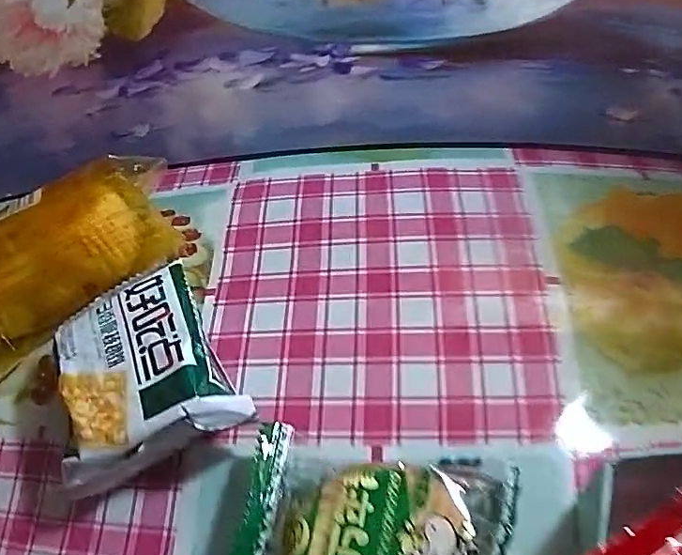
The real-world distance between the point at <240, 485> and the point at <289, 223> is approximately 10.9 cm.
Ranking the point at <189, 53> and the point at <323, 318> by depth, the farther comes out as the point at <189, 53>.
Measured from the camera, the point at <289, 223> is 23.5 cm away.
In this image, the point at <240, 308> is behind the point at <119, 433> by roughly 5.7 cm.
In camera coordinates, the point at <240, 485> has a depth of 16.9 cm.
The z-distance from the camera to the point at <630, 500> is 12.1 cm.
